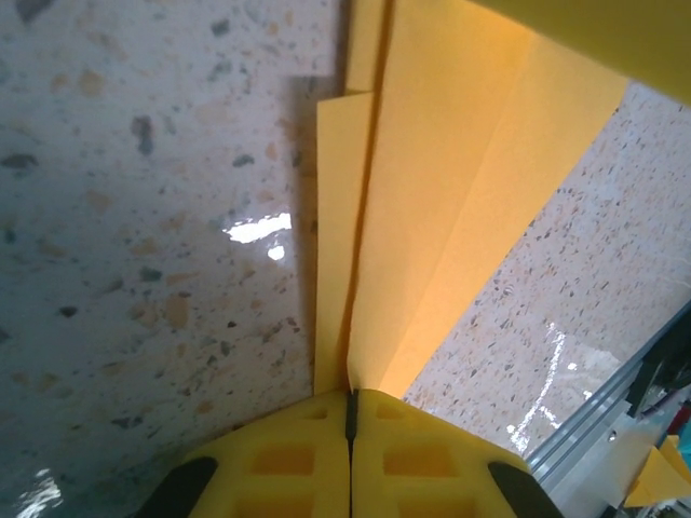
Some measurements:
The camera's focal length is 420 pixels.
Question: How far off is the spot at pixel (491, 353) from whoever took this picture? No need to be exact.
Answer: 5 in

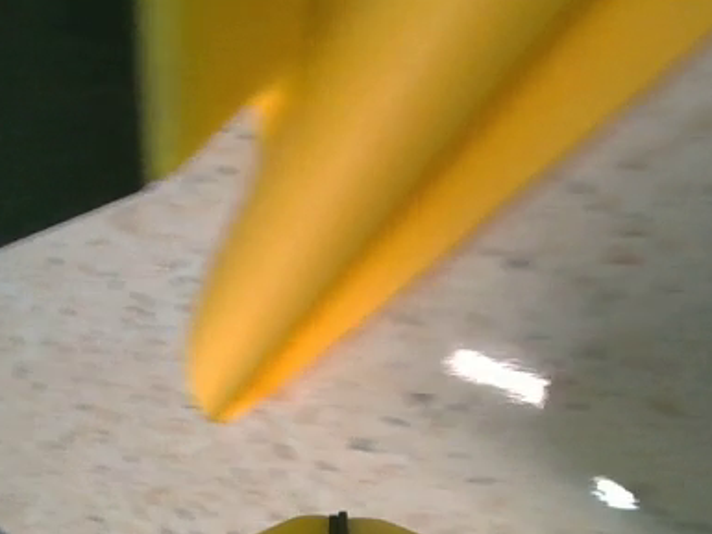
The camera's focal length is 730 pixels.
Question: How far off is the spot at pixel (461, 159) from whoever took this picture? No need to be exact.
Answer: 4 in

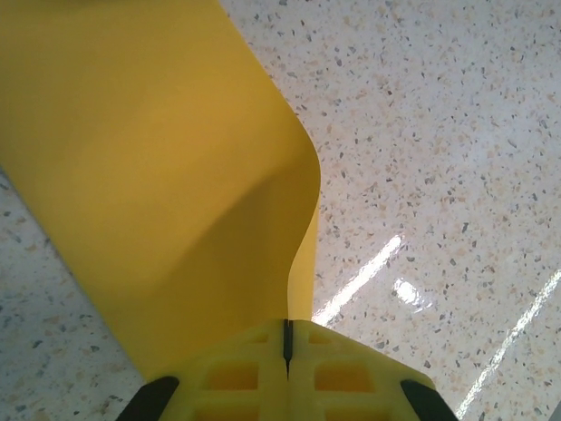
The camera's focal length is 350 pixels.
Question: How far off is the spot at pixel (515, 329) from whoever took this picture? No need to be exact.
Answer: 7 in

